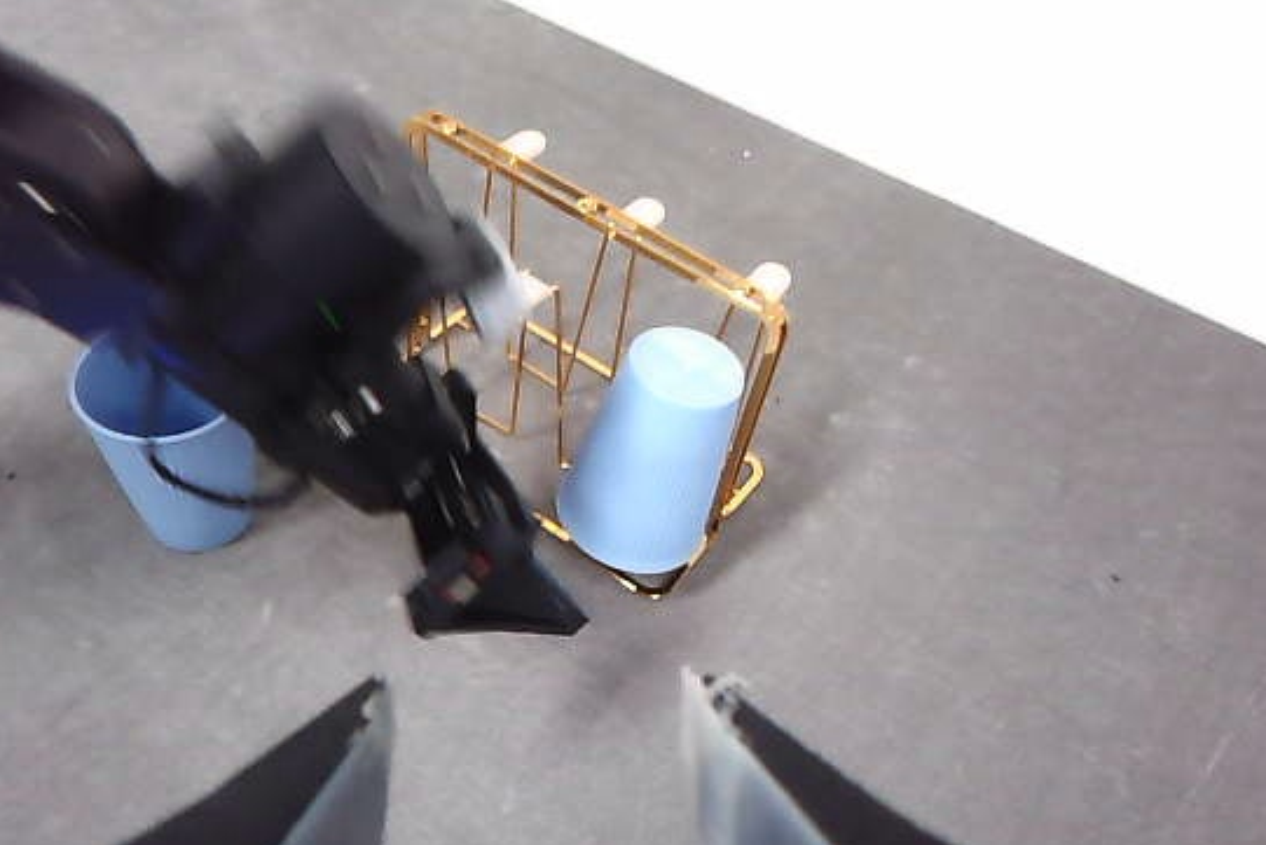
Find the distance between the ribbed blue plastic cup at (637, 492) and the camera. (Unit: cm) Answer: 51.0 centimeters.
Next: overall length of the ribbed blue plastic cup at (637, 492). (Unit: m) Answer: 0.127 meters.
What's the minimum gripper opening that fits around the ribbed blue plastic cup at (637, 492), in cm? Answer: 6.6 centimeters.
